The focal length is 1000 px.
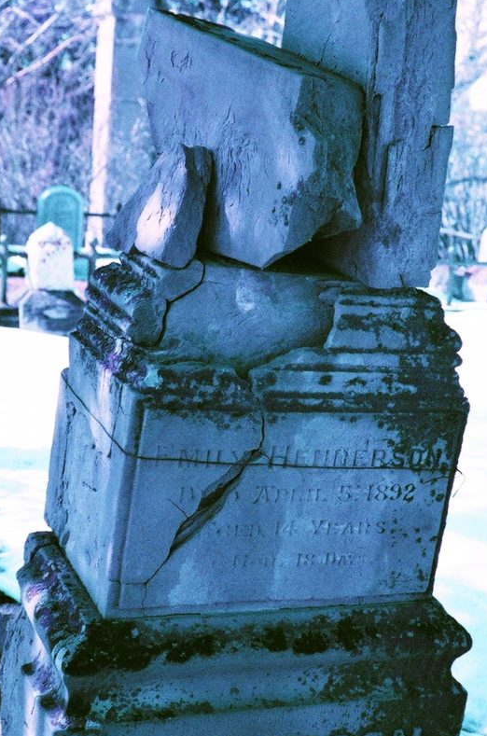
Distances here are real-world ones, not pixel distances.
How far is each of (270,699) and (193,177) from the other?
4.07 feet

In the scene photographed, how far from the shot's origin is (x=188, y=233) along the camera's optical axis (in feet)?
7.41

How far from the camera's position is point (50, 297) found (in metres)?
10.6

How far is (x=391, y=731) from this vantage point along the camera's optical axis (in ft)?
8.23

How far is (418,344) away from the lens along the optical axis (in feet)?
7.84

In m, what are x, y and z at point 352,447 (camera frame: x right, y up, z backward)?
(0.26, -0.19, -2.35)

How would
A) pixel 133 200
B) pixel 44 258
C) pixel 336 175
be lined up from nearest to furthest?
1. pixel 336 175
2. pixel 133 200
3. pixel 44 258

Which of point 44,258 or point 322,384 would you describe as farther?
point 44,258

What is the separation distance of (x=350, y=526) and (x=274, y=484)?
0.24 meters

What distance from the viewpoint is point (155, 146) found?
277 centimetres

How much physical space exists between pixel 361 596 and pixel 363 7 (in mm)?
1405

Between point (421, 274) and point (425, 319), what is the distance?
0.47ft

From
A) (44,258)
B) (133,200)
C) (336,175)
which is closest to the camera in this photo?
(336,175)

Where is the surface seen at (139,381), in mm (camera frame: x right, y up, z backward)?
(-225, -28, -2165)

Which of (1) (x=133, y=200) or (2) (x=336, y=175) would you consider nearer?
(2) (x=336, y=175)

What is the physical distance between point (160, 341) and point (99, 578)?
22.3 inches

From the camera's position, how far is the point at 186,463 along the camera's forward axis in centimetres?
224

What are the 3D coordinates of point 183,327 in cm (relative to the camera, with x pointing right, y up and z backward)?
(-14, 9, -229)

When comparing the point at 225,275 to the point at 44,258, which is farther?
the point at 44,258

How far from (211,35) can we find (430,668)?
165 centimetres

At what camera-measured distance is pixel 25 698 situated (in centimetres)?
244

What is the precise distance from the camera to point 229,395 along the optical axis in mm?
2227

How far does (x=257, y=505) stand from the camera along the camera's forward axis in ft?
7.61
